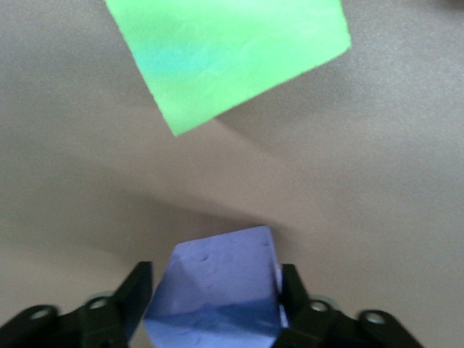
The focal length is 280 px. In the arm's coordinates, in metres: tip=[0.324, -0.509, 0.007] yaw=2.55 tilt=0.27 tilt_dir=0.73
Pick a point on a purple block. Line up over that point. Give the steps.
Purple block: pixel (217, 291)
Where the gripper would land: (219, 265)
Gap right in the image ≈ 0.005 m
Gap up in the image ≈ 0.023 m, ignoring height (the point only appears below the landing spot because of the viewpoint)
Image right, in the arm's axes = (cos(yaw), sin(yaw)) = (cos(2.55), sin(2.55)) = (-0.830, 0.558)
Image up, in the arm's axes = (-sin(yaw), cos(yaw)) = (-0.558, -0.830)
Move = gap right * image right + gap up * image up = 0.005 * (-0.830, 0.558) + 0.023 * (-0.558, -0.830) = (-0.017, -0.016) m
New position = tip + move = (0.324, -0.509) + (-0.017, -0.016) = (0.307, -0.525) m
Length of the move = sqrt((-0.017)^2 + (-0.016)^2) = 0.023 m
Already lined up (within 0.02 m)? 0.023 >= 0.02, so no
